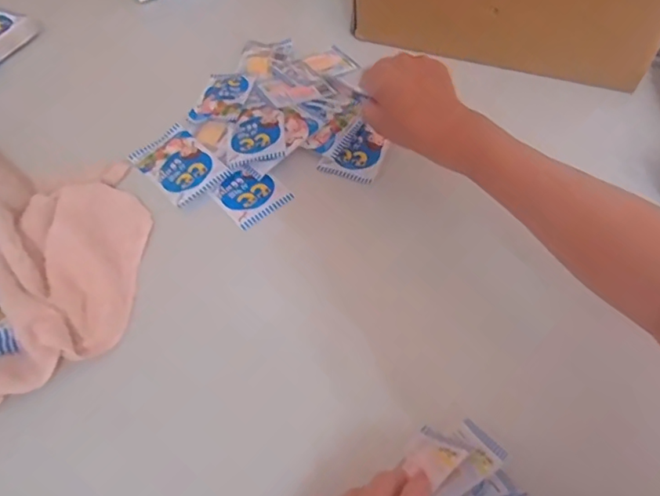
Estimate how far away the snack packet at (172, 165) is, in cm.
51.9
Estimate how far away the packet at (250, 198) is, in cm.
50.7
